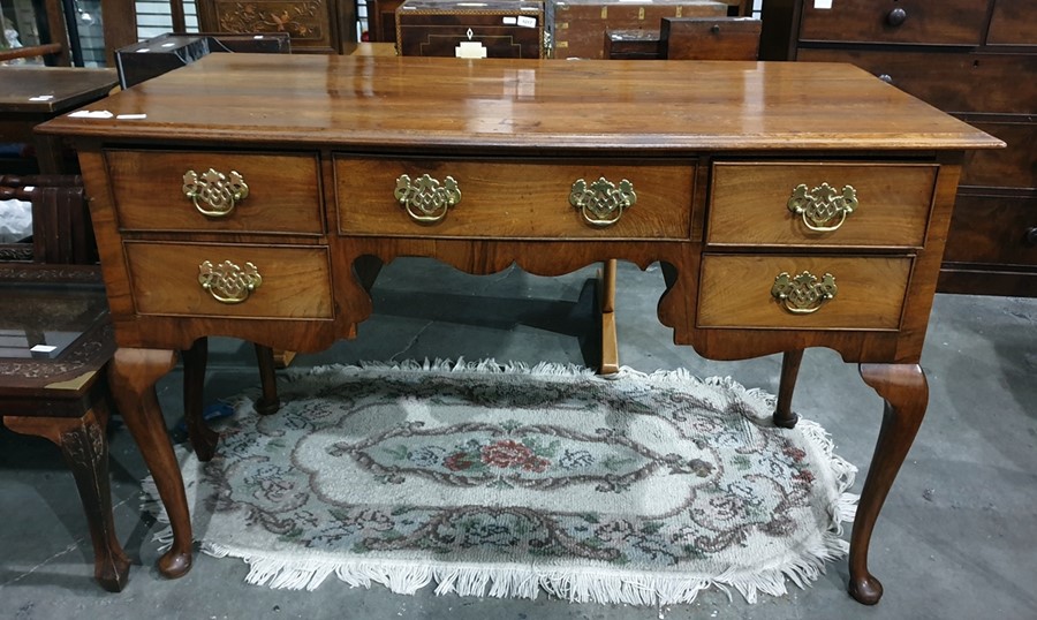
<question>Compare the real-world size of the drawer front at column 515, row 198 and the wooden dressing table at column 525, row 193. Which is larger?</question>
<answer>The wooden dressing table.</answer>
<question>Along its longest axis, how long is the table top at column 519, row 103, in meters? No need to be exact.</question>
<answer>1.5 m.</answer>
<question>depth from camera for the wooden dressing table at column 525, row 193
(in meters) No need to be exact.</question>
<answer>1.8 m.</answer>
